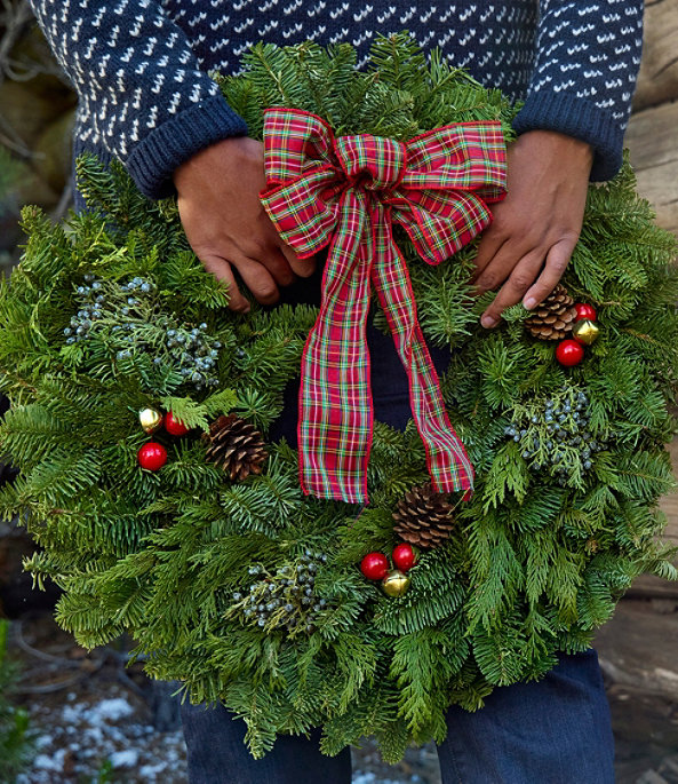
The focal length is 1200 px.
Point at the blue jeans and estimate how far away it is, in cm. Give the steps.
Location: (469, 750)
Edge pixels: (191, 757), (609, 726)
Span in pixels = √((609 − 191)² + (757 − 726)²) = 419 px
Physical span ≈ 41.4 cm
Depth = focal length × physical span ÷ span in pixels = 1200 × 41.4 ÷ 419 = 118.6 cm
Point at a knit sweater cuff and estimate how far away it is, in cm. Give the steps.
Location: (181, 144)
Edge pixels: (134, 180), (229, 107)
Span in pixels = √((229 − 134)² + (180 − 107)²) = 120 px
Physical span ≈ 10.8 cm
Depth = focal length × physical span ÷ span in pixels = 1200 × 10.8 ÷ 120 = 108.0 cm
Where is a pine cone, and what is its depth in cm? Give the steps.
Location: (234, 446)
Edge pixels: (214, 421), (256, 473)
Span in pixels = √((256 − 214)² + (473 − 421)²) = 67 px
Physical span ≈ 6.4 cm
Depth = focal length × physical span ÷ span in pixels = 1200 × 6.4 ÷ 67 = 114.6 cm
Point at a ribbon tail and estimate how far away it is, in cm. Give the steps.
Location: (339, 367)
Edge pixels: (329, 496), (352, 189)
Span in pixels = √((352 − 329)² + (496 − 189)²) = 308 px
Physical span ≈ 29.5 cm
Depth = focal length × physical span ÷ span in pixels = 1200 × 29.5 ÷ 308 = 114.9 cm
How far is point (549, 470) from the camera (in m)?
1.179
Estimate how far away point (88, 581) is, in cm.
114.1
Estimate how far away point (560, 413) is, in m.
1.176
